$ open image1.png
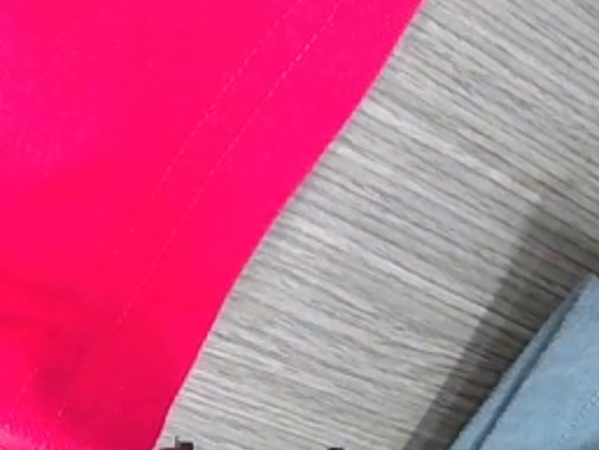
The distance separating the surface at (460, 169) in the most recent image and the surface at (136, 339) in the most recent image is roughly 0.079 m.
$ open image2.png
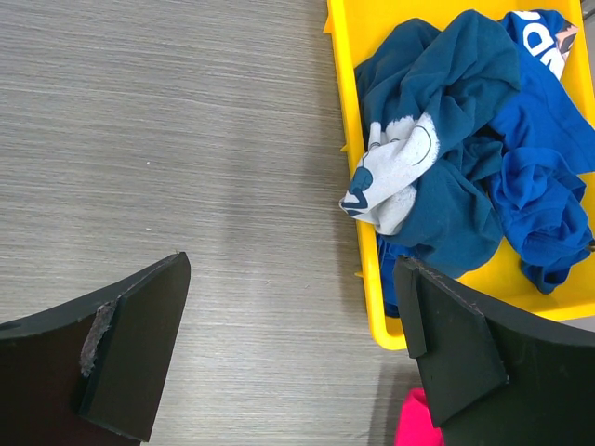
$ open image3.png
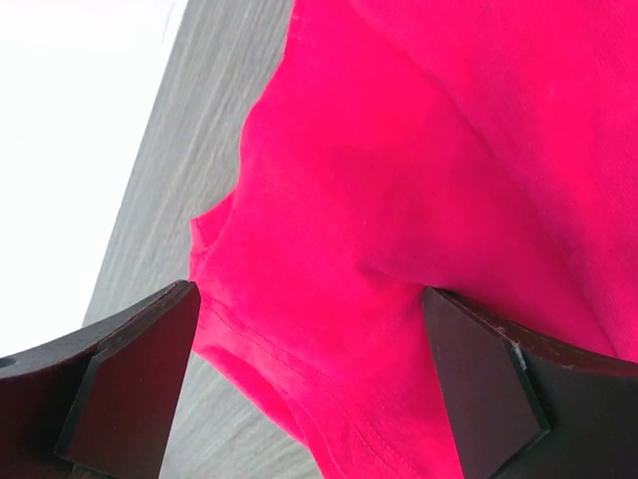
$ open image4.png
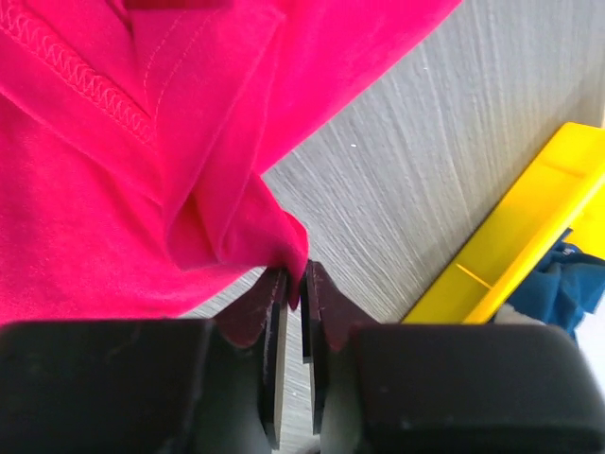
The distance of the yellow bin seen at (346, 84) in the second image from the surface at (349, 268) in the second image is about 0.177 m.
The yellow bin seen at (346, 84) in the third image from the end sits 0.318 m from the camera.
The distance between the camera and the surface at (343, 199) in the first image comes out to 0.193 m.
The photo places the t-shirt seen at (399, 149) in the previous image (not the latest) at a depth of 0.135 m.
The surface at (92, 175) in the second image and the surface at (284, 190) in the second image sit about 0.184 m from each other.
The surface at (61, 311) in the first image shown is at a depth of 0.154 m.
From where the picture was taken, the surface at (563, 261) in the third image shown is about 0.118 m away.
